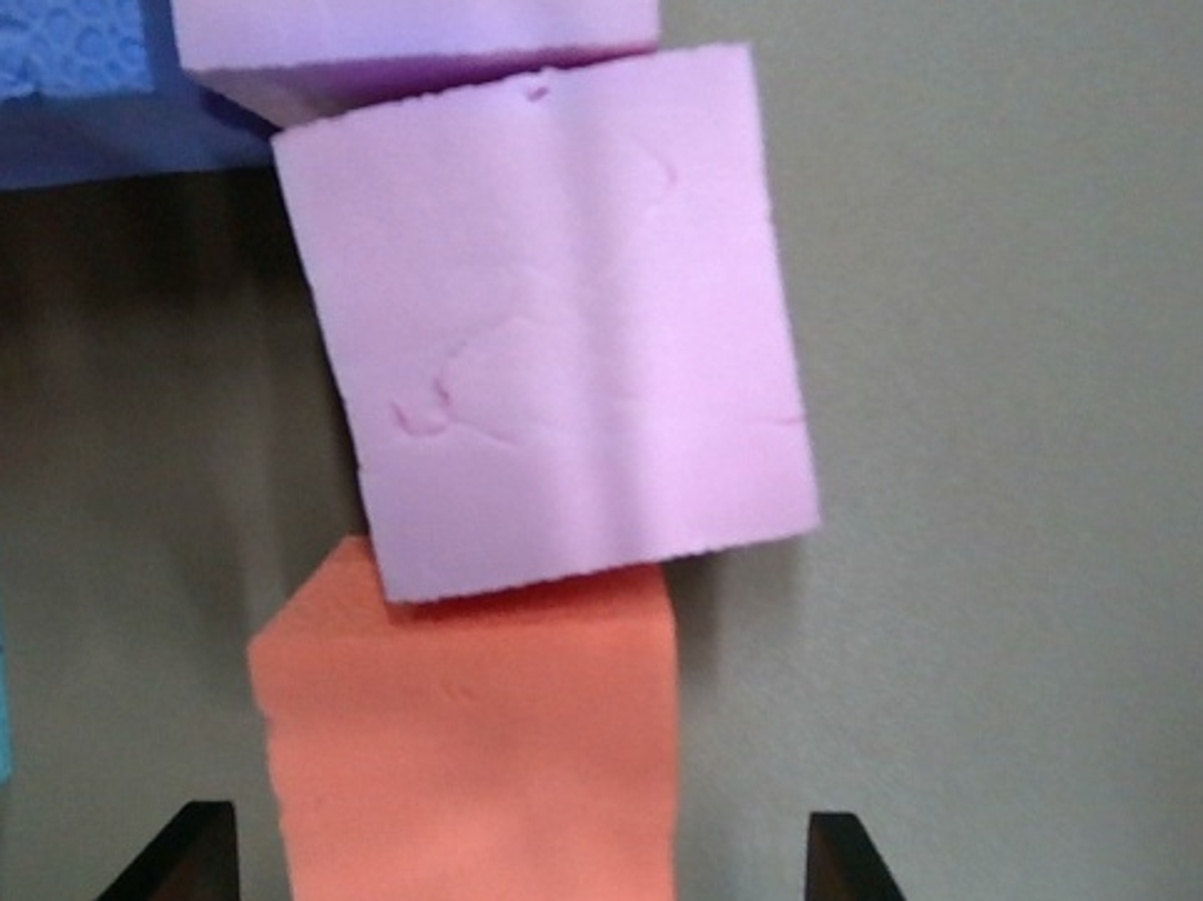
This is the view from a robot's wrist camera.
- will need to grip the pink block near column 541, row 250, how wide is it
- 5.7 cm
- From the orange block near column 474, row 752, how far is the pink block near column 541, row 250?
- 6.7 cm
